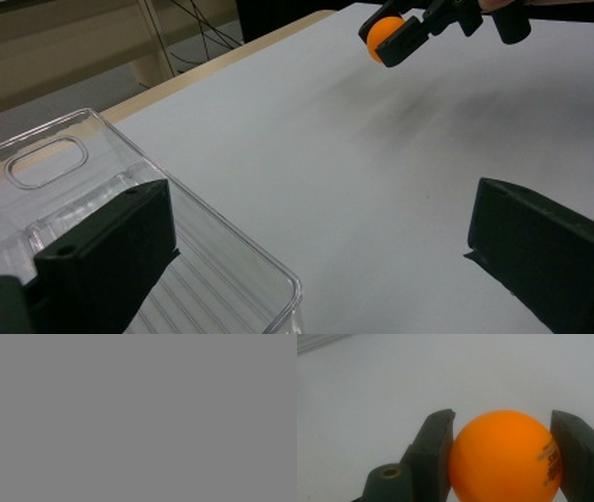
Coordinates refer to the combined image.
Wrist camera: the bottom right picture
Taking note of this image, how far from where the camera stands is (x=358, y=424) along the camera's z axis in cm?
21.0

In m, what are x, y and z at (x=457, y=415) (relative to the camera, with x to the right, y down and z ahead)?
(0.010, -0.002, 0.207)

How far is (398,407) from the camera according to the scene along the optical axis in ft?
0.707

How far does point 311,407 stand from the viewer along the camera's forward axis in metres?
0.223

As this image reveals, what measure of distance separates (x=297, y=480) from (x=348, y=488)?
37 mm

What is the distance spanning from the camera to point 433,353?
0.249 meters

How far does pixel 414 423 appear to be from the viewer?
206 millimetres

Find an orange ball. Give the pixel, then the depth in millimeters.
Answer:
(505, 465), 73 millimeters

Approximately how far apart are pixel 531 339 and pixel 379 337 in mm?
157

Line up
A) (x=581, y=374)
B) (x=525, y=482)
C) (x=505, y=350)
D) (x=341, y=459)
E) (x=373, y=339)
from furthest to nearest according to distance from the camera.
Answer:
(x=373, y=339)
(x=505, y=350)
(x=581, y=374)
(x=341, y=459)
(x=525, y=482)

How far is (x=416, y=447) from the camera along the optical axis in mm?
76

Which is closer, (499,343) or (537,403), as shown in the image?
(537,403)

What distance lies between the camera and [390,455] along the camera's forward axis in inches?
7.56

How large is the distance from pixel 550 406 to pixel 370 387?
6.13 inches

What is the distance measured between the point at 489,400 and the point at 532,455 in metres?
0.141

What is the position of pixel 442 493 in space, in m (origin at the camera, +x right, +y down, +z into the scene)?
(-0.001, 0.022, 0.075)

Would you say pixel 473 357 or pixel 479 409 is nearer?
pixel 479 409

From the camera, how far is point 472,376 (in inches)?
9.00
